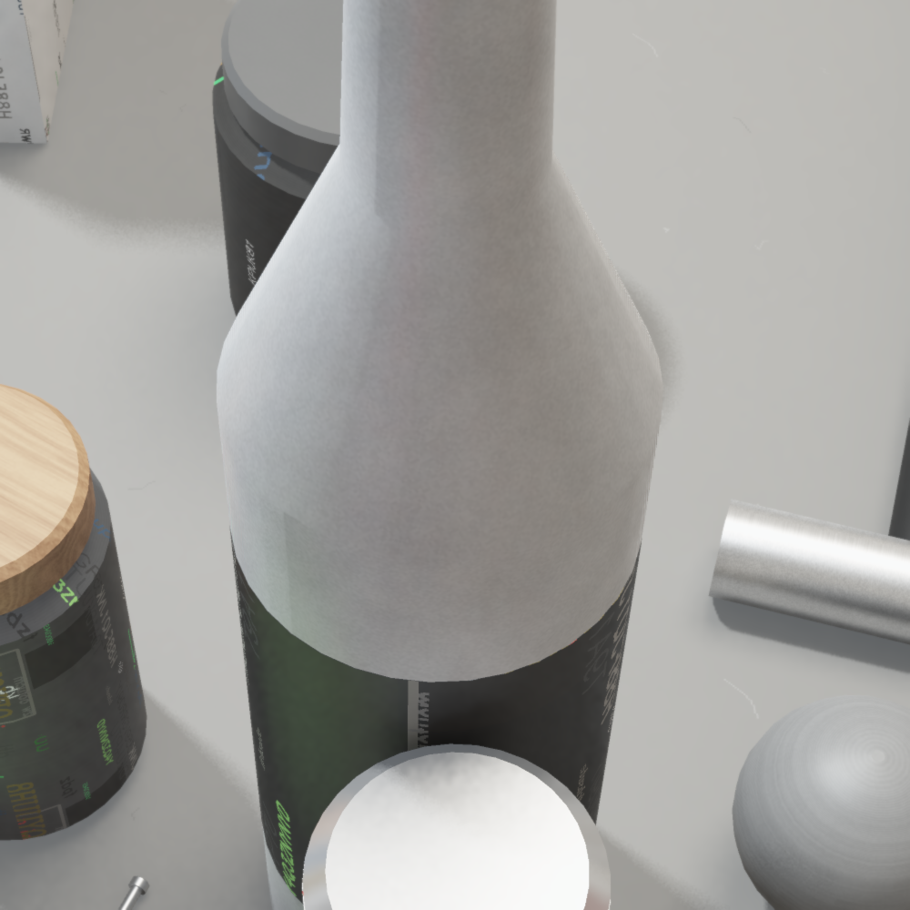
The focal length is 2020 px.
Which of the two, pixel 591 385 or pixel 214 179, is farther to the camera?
pixel 214 179

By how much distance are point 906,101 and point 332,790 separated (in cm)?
37.6

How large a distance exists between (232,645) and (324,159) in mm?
129

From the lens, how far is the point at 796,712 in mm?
469

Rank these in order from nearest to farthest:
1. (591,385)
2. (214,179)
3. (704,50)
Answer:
(591,385), (214,179), (704,50)

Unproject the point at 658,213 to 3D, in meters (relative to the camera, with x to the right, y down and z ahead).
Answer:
(0.064, -0.076, 0.633)

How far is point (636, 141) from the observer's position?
2.145 feet

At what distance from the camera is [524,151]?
28.8 centimetres

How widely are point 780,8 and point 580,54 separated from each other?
7.5cm

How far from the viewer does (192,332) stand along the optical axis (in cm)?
59.8

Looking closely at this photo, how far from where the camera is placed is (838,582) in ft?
1.70

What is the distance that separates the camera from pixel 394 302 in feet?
0.98

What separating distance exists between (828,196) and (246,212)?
0.656ft

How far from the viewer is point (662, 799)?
50.4 centimetres

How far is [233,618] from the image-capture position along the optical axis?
0.54 metres

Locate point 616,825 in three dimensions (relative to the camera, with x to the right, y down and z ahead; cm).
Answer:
(4.0, 9.2, 49.9)

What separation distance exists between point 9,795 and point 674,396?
0.741ft

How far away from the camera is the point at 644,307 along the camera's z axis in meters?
0.61

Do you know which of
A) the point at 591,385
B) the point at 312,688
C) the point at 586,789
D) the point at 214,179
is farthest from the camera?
the point at 214,179

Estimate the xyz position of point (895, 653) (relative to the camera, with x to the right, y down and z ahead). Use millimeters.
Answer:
(116, 52, 533)

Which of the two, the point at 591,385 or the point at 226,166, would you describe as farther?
the point at 226,166

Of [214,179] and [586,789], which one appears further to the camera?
[214,179]

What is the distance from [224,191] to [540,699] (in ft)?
0.78
